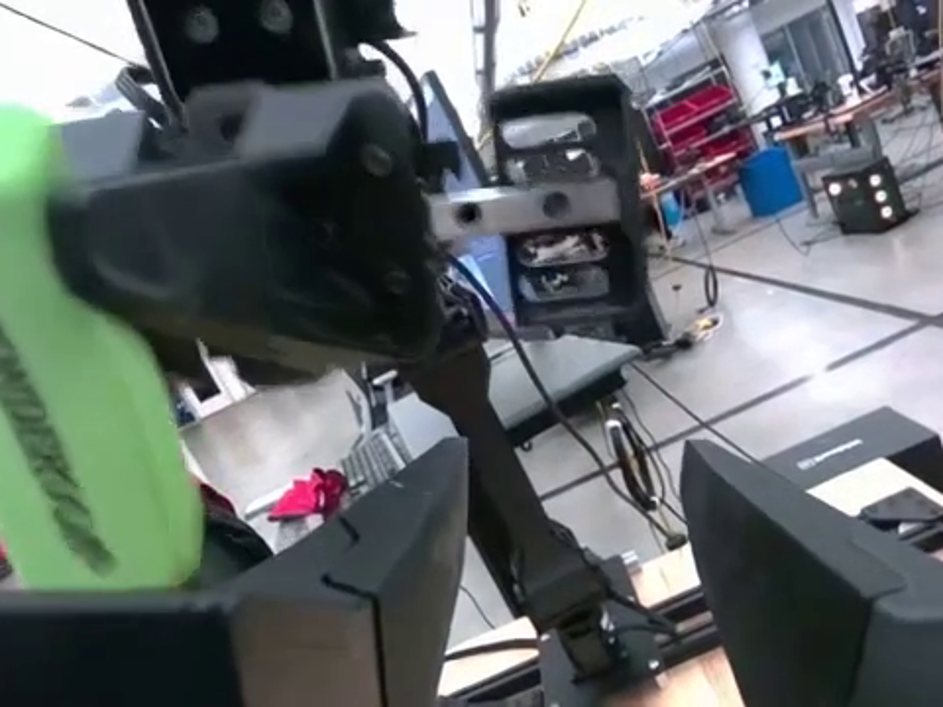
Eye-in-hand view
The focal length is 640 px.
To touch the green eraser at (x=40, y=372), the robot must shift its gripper 6.6cm to the left, 2.8cm up and 2.7cm back.
